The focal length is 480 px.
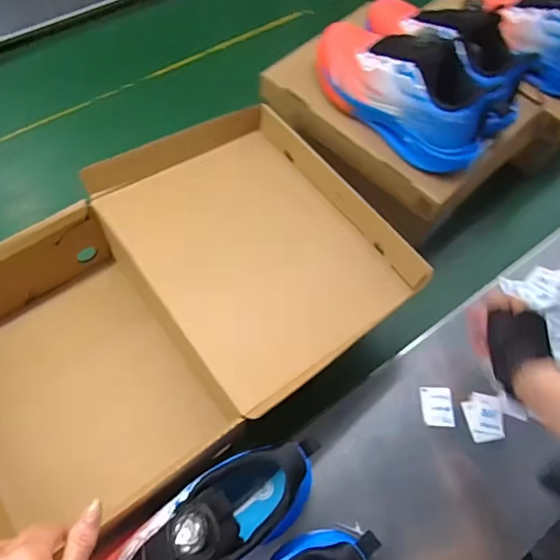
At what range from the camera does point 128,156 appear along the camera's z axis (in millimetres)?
590

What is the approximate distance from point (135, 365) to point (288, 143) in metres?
0.394

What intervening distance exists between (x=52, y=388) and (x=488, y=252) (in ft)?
2.122

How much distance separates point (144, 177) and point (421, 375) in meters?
0.424

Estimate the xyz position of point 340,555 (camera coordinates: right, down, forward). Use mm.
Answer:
(49, 223, 391)

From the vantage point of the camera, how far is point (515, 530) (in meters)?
0.620

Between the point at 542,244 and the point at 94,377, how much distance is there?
0.661 meters

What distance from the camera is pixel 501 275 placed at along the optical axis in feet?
2.158

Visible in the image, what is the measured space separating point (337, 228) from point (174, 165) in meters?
0.226

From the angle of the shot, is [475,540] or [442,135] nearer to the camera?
[442,135]

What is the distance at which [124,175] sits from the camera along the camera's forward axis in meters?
0.594

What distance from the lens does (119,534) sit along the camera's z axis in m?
0.452

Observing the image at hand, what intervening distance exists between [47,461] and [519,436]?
0.617 metres

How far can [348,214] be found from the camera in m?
0.610

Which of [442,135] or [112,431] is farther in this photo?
[112,431]

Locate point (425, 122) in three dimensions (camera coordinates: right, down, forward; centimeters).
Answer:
(17.3, -18.7, 57.5)

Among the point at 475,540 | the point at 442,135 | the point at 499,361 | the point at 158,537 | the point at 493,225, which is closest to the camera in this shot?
the point at 158,537

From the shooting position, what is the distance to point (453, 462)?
2.159ft

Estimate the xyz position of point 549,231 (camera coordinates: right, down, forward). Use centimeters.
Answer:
(37.4, -6.8, 67.0)

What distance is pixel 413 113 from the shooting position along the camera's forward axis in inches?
22.53

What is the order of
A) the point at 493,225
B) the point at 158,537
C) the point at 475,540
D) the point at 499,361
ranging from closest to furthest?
1. the point at 158,537
2. the point at 499,361
3. the point at 475,540
4. the point at 493,225

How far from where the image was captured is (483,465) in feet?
2.061

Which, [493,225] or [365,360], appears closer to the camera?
[365,360]
